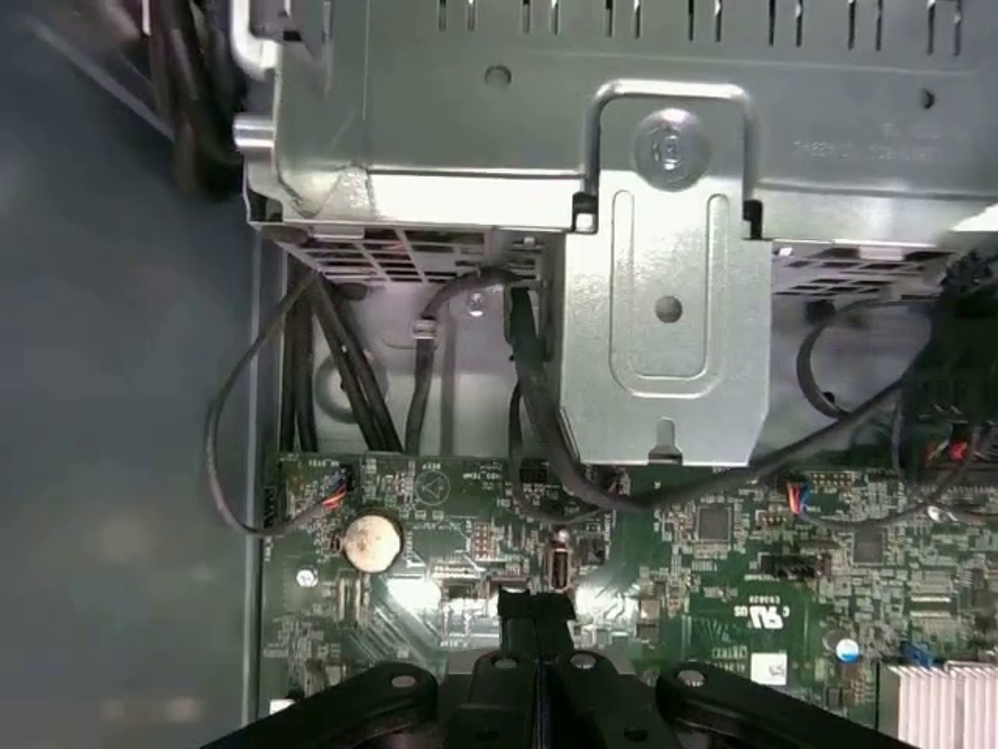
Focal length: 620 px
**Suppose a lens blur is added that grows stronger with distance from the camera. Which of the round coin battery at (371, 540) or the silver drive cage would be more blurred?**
the round coin battery

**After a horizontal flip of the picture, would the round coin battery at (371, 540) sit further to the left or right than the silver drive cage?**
right

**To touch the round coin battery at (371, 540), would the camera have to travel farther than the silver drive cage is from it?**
yes

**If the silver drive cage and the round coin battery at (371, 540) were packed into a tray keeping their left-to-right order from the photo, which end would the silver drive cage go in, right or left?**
right

